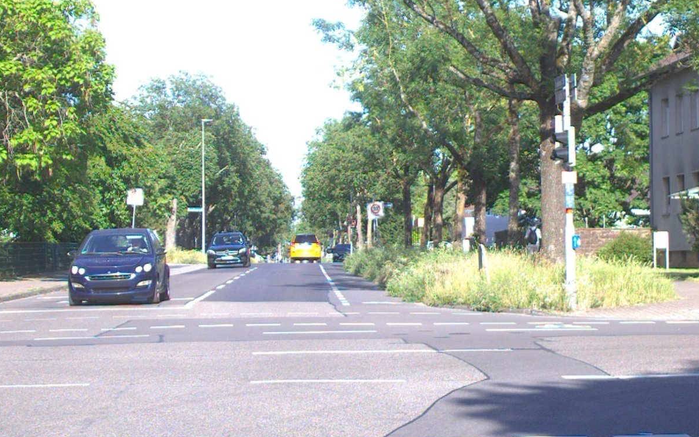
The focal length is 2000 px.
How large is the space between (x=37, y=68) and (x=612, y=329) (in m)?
29.2

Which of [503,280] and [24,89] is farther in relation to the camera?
[24,89]

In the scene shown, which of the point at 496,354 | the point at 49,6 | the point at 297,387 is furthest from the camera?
the point at 49,6

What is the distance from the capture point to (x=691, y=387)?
17.9m

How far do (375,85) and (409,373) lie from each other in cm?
5421

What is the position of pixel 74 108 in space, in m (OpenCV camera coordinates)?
(-7.28, -2.89, 53.00)

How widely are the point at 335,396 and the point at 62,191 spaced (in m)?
51.2

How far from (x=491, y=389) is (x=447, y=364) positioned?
302 centimetres

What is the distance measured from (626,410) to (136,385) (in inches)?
199

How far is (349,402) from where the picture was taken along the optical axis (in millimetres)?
16122

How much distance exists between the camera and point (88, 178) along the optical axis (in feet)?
217

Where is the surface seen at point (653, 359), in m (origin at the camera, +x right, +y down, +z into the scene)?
(3.15, 1.46, 20.78)

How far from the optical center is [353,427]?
46.8 ft

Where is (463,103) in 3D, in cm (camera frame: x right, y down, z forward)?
(376, -376, 6567)

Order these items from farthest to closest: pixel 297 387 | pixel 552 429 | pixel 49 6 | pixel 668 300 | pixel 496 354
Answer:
pixel 49 6 > pixel 668 300 > pixel 496 354 > pixel 297 387 > pixel 552 429

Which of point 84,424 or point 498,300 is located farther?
point 498,300

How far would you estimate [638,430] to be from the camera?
14.1 m

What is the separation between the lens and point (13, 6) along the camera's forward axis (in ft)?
187

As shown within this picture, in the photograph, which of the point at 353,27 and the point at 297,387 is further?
the point at 353,27

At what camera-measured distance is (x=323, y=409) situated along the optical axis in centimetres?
1564

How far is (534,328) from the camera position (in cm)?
2695

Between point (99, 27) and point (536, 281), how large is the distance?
2245 cm

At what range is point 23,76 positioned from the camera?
54405 mm
